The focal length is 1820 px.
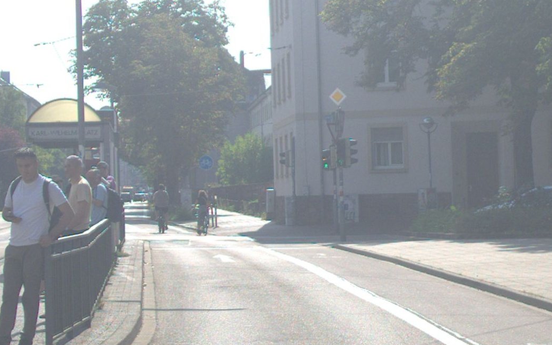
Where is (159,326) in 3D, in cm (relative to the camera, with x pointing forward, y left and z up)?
(2010, 128, -169)

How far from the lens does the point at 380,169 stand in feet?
219

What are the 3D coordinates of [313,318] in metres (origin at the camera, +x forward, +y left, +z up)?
(21.06, -0.43, -1.68)

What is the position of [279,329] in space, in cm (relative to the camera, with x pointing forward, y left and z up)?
(1947, -3, -168)

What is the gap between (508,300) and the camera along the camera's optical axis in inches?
947

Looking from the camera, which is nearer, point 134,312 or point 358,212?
point 134,312

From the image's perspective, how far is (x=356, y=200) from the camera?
53911 millimetres

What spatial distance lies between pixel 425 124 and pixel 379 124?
1738 mm

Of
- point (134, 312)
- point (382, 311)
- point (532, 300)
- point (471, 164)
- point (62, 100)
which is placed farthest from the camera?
point (471, 164)

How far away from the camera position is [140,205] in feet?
95.3

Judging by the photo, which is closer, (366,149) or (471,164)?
(366,149)

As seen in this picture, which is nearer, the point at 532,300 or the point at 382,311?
the point at 382,311

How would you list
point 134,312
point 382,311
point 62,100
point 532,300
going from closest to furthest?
1. point 134,312
2. point 382,311
3. point 532,300
4. point 62,100

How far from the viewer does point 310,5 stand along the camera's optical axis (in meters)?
67.5

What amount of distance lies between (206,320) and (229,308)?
2084 millimetres

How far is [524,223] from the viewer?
141 feet

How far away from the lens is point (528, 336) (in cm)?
1885

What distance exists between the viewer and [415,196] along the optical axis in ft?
218

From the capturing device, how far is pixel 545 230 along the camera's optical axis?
41.8 m

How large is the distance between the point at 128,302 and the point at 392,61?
38504mm

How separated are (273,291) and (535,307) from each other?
16.4 ft

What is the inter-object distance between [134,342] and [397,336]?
10.4 ft

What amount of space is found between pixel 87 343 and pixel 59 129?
14496 mm
